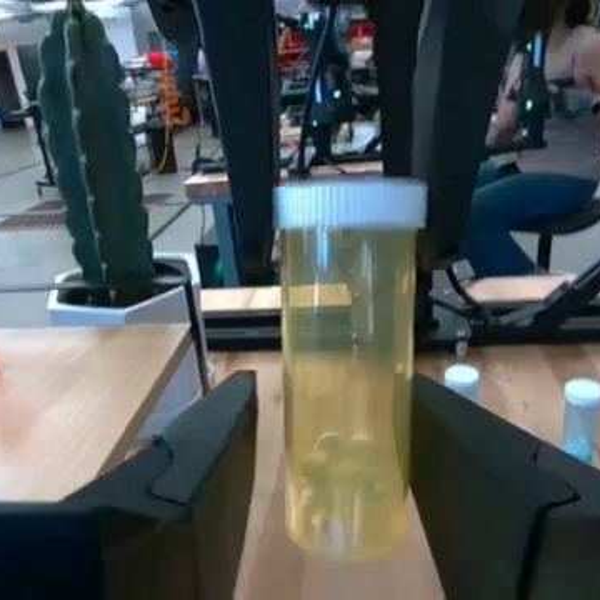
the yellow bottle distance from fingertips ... 2 cm
